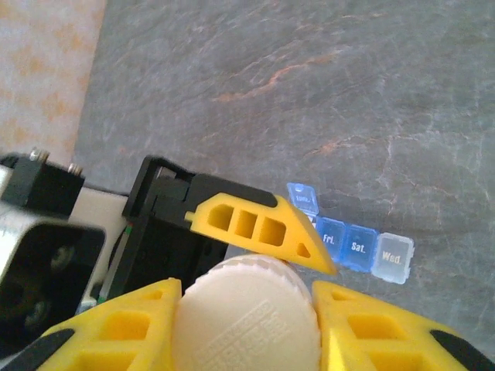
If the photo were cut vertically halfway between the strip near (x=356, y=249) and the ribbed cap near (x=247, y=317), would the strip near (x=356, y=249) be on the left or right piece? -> right
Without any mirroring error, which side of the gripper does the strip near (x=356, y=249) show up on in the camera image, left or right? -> right
